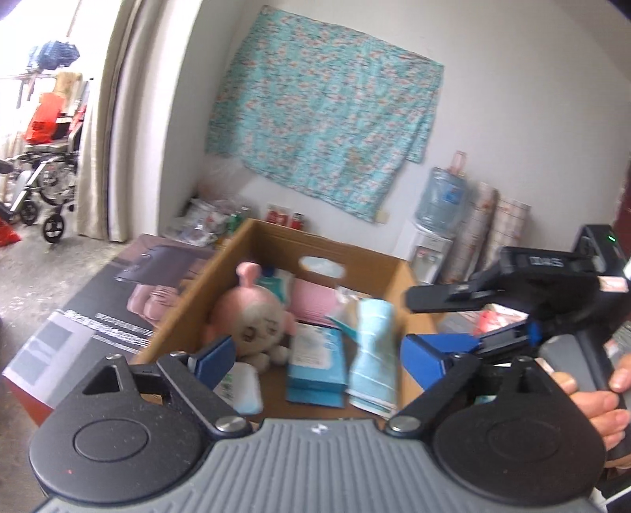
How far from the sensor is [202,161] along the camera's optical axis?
1.761m

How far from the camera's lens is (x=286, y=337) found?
1.285 feet

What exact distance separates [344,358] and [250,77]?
1.831m

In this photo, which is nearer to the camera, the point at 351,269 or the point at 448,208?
the point at 351,269

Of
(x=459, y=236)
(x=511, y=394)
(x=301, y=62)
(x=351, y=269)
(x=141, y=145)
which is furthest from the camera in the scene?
(x=459, y=236)

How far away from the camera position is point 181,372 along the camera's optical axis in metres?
0.081

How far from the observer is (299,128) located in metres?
1.705

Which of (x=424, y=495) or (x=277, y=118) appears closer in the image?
(x=424, y=495)

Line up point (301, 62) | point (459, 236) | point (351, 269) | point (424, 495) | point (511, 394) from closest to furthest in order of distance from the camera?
point (424, 495) → point (511, 394) → point (351, 269) → point (301, 62) → point (459, 236)

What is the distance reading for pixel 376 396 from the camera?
32.5 centimetres

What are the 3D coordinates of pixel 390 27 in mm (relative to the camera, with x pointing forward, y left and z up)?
(1383, -450, 1541)

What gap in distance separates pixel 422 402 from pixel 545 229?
8.315ft

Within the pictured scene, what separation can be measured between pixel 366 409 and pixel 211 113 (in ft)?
6.362

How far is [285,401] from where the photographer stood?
318 mm

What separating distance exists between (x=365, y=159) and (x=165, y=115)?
4.008ft

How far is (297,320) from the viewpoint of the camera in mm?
437

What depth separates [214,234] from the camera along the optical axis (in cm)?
168.0

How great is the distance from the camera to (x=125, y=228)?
4.551 ft

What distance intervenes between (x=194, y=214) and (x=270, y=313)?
156.6 centimetres

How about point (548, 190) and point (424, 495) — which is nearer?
point (424, 495)

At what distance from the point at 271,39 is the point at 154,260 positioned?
167.1 centimetres

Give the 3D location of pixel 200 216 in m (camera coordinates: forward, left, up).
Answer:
(1.683, 0.731, 0.313)

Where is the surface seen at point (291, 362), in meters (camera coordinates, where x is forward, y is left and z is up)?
(0.351, 0.035, -0.118)
